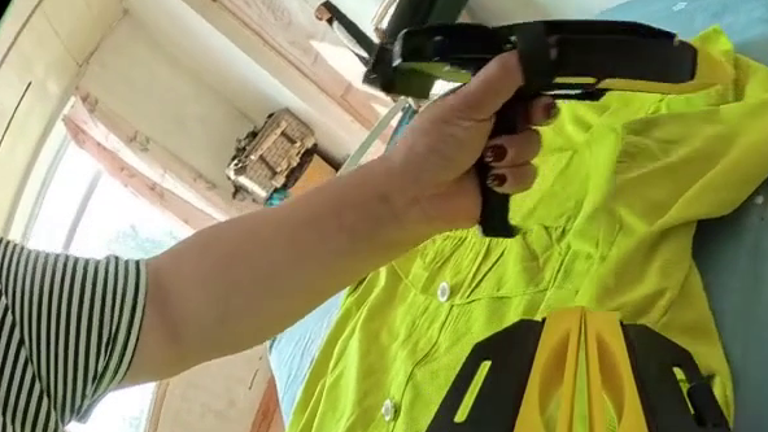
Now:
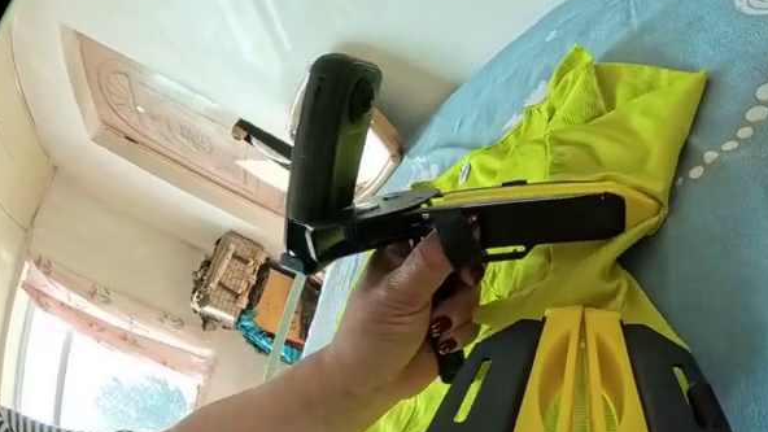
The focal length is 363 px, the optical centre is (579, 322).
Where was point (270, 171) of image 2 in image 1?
[342, 59]
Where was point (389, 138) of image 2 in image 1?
hidden
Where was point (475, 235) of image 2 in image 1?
moved
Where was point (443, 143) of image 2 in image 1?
hidden
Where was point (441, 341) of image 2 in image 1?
moved
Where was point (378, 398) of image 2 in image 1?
moved
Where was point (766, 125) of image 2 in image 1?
out of view
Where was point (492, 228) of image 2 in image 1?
moved
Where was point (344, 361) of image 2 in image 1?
moved
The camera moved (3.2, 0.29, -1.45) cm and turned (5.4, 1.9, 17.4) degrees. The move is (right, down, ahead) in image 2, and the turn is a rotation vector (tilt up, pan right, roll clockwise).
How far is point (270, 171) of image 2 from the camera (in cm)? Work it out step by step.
In image 1: (342, 59)
Lens distortion: too large to triangulate
Depth: about 104.0 cm
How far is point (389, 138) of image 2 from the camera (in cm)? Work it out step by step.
In image 1: hidden, so can't triangulate
Depth: about 67.3 cm
